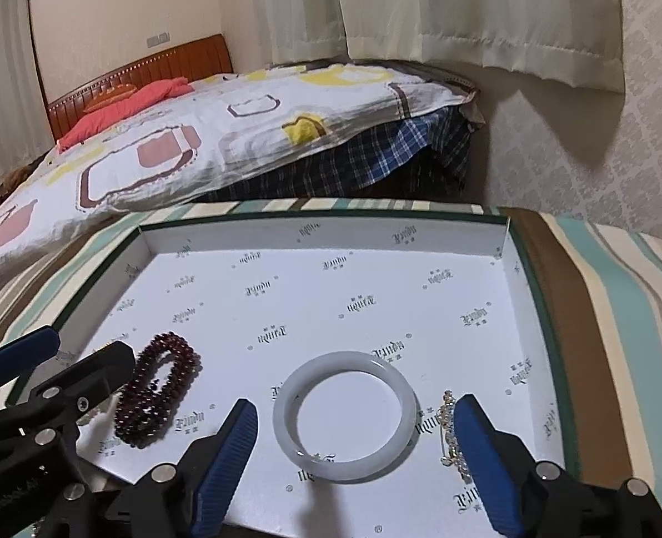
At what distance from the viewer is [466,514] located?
108 millimetres

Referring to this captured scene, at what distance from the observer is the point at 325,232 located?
264 millimetres

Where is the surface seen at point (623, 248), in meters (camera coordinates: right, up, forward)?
(0.304, 0.036, 0.258)

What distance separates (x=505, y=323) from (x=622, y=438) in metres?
0.10

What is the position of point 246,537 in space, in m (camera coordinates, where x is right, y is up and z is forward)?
(-0.041, -0.117, 0.113)

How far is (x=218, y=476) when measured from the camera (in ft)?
0.24

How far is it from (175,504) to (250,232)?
9.30 inches

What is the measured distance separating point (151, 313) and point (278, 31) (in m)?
1.40

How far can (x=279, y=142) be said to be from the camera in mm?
618

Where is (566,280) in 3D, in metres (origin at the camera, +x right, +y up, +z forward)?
(0.173, -0.002, 0.207)

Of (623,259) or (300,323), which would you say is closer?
(300,323)

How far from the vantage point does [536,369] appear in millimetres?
147

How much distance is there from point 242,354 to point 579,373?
203 millimetres

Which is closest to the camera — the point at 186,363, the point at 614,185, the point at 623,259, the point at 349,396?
the point at 349,396

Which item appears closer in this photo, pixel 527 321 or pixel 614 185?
pixel 527 321

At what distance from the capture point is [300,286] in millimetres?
242

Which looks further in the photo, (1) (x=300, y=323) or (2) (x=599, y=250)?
(2) (x=599, y=250)

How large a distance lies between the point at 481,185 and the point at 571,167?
30.6 centimetres

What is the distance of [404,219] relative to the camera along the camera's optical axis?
24.3cm

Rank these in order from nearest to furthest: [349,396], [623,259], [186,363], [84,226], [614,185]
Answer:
1. [349,396]
2. [186,363]
3. [623,259]
4. [84,226]
5. [614,185]

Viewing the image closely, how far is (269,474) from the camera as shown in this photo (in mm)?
137

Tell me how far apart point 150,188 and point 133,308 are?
0.36 m

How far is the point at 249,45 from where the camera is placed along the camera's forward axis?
189.6 cm
